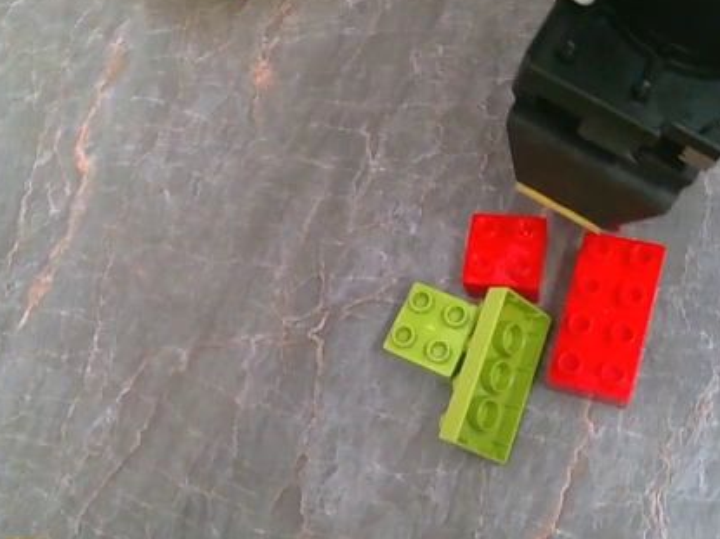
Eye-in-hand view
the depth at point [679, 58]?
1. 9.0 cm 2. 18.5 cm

2

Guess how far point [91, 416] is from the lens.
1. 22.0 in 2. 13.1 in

2

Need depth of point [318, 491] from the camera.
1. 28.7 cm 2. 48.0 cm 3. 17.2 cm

1

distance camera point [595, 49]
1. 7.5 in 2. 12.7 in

1

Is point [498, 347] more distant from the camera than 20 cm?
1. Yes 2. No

1

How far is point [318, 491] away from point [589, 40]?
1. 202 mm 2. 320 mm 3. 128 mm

1

